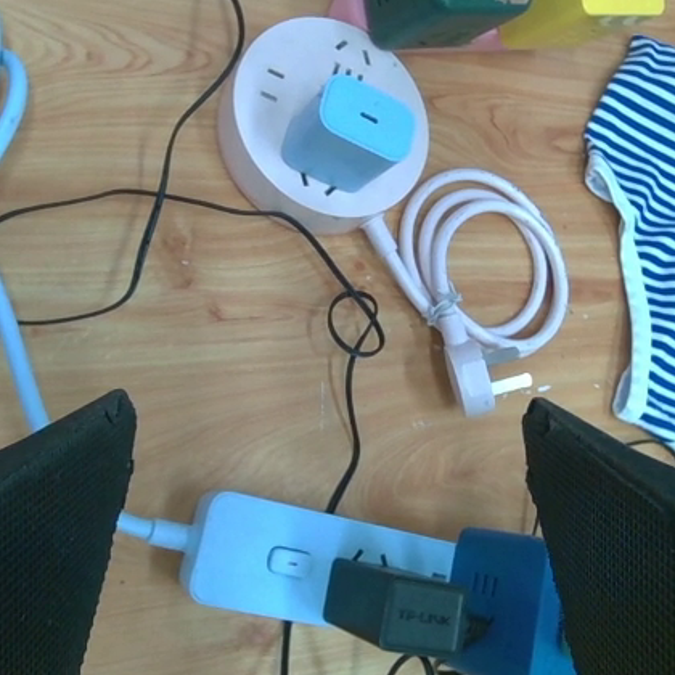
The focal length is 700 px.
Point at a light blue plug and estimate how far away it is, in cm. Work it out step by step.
Position in the image: (351, 132)
Endpoints: (301, 112), (399, 161)
Size in the image = sqrt((399 - 301)^2 + (161 - 112)^2) = 110 px
Actual size ≈ 4.5 cm
Depth = focal length * actual size / size in the image = 700 * 4.5 / 110 = 28.6 cm
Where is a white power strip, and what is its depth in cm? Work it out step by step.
Position in the image: (265, 545)
Endpoints: (303, 622), (328, 514)
Size in the image = sqrt((328 - 303)^2 + (622 - 514)^2) = 111 px
Actual size ≈ 4.3 cm
Depth = focal length * actual size / size in the image = 700 * 4.3 / 111 = 27.1 cm
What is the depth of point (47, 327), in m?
0.286
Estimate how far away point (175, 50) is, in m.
0.331
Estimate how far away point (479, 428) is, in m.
0.360
